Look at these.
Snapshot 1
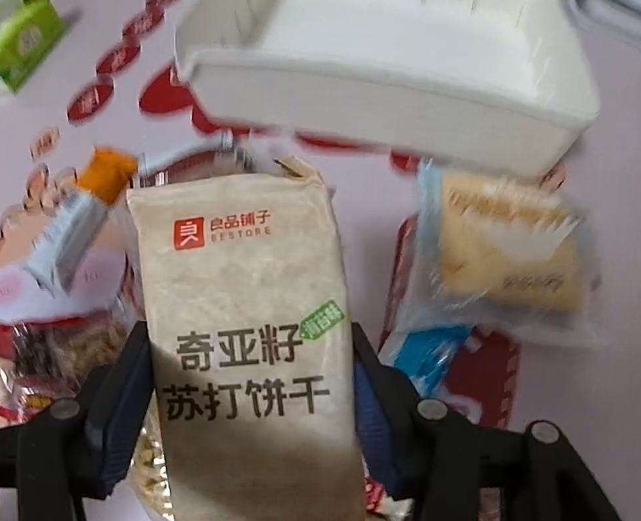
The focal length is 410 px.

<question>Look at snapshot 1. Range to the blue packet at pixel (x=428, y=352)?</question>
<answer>22.4cm.</answer>
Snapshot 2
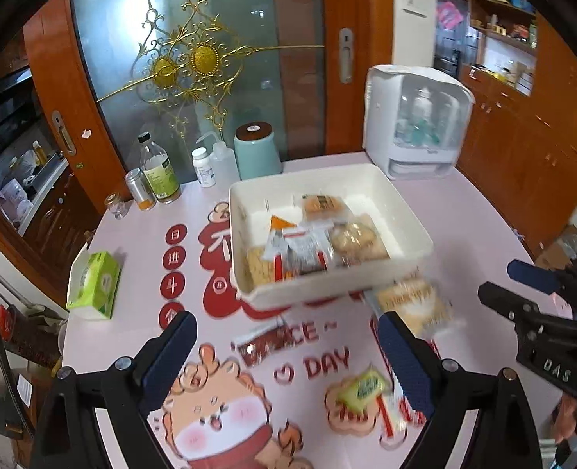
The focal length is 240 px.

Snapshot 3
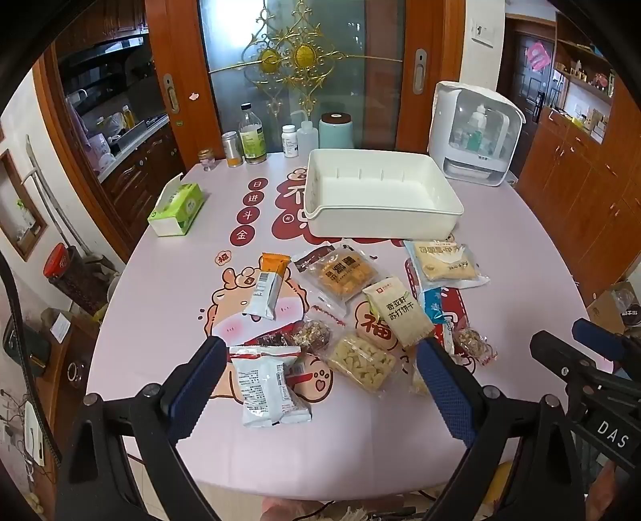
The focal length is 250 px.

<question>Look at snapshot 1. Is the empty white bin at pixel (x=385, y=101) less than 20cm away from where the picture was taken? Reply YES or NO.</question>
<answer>NO.</answer>
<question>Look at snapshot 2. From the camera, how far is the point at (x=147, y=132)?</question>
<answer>45.8cm.</answer>
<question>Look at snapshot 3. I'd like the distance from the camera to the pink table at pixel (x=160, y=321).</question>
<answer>38.1cm.</answer>
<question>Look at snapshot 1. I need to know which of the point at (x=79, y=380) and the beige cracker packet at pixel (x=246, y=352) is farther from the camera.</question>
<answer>The point at (x=79, y=380).</answer>
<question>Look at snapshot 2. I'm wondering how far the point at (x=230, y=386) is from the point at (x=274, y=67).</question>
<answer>67.3cm.</answer>
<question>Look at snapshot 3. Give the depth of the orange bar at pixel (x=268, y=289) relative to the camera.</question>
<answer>39.4cm.</answer>
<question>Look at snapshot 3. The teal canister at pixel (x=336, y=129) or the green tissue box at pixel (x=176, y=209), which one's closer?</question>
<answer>The green tissue box.</answer>
